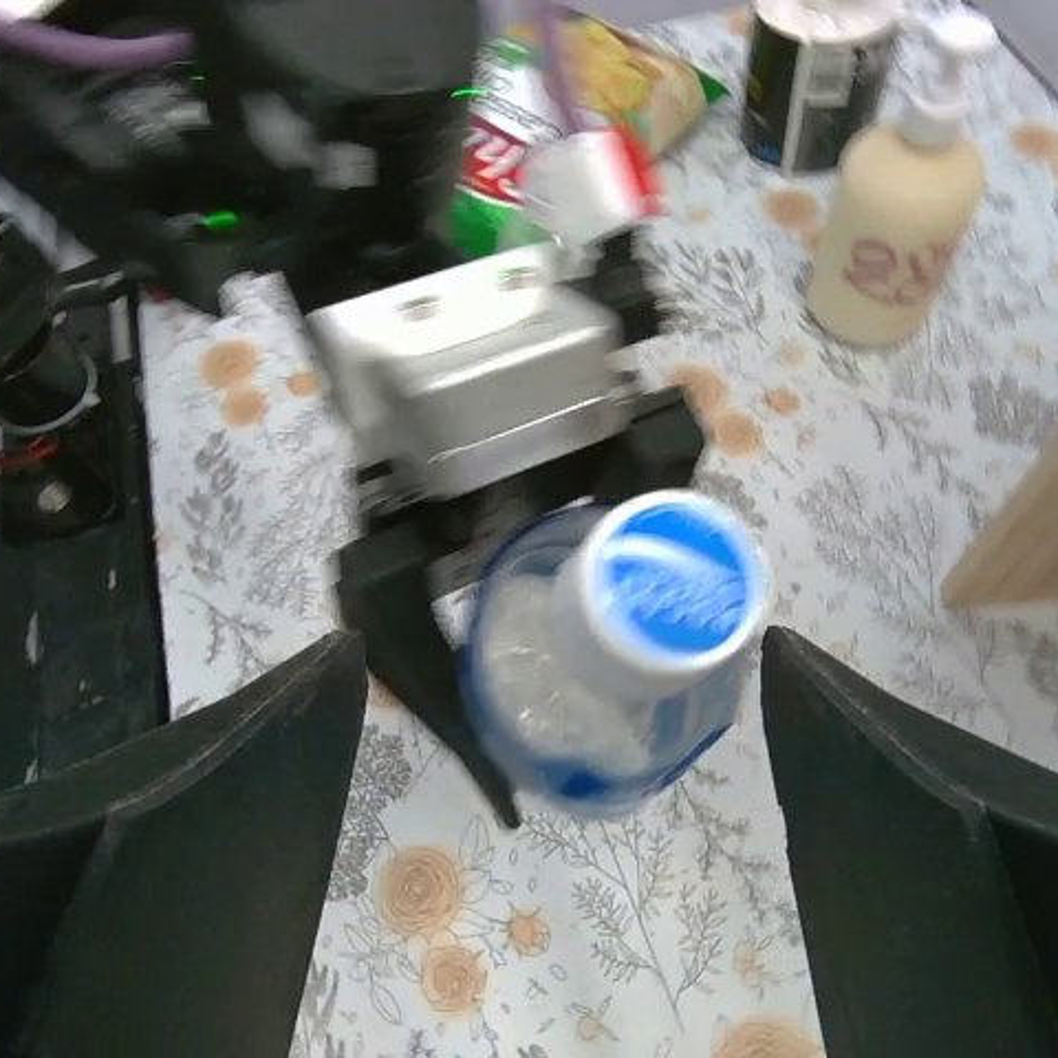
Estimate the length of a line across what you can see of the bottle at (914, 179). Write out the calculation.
Actual span ~ 7.6 cm
Opposite edges: (846, 148), (974, 207)
Span in the image = sqrt((974 - 846)**2 + (207 - 148)**2) = 141 px
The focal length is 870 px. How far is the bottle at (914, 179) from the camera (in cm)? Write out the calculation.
Distance = focal length * actual span / span in the image = 870 * 7.6 / 141 = 46.9 cm
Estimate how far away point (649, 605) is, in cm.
13.0
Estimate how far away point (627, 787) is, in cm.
17.4
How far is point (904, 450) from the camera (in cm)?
51.5
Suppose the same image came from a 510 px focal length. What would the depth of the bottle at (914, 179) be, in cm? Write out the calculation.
Distance = focal length * actual span / span in the image = 510 * 7.6 / 141 = 27.5 cm
